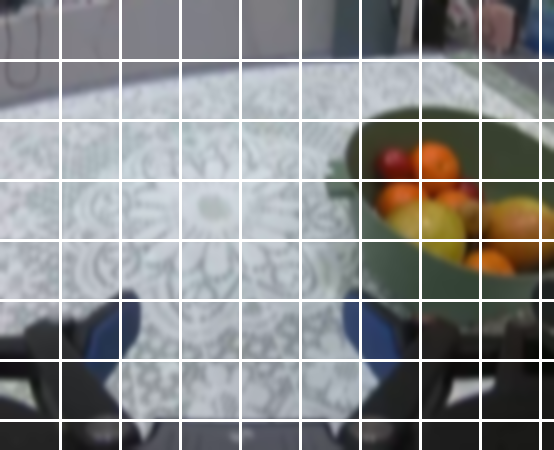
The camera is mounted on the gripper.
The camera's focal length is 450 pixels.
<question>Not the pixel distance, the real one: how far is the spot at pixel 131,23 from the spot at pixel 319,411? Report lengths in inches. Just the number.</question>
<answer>58.8</answer>
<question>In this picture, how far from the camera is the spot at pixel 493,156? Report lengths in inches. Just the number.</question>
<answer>14.2</answer>
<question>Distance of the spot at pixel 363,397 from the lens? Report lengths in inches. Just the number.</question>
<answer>10.1</answer>
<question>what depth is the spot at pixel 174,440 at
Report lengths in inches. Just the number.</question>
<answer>2.3</answer>
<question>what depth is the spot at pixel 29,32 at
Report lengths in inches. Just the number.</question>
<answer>49.7</answer>
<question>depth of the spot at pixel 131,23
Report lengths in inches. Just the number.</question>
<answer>54.6</answer>
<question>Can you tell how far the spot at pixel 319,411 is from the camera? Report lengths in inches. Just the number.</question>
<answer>9.8</answer>
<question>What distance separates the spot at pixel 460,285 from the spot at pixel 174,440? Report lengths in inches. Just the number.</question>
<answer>8.4</answer>
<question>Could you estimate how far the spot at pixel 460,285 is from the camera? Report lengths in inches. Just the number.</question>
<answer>9.3</answer>
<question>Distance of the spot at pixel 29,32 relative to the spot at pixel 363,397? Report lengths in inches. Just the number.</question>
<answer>61.0</answer>
